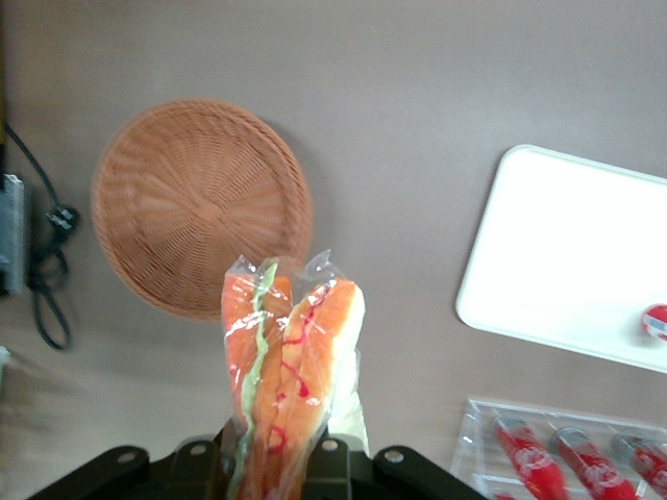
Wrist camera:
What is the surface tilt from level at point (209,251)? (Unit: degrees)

2

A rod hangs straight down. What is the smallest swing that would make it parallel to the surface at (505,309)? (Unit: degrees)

90

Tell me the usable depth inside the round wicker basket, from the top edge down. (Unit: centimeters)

4

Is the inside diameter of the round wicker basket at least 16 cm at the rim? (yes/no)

yes

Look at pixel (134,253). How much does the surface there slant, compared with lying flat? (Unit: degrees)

52

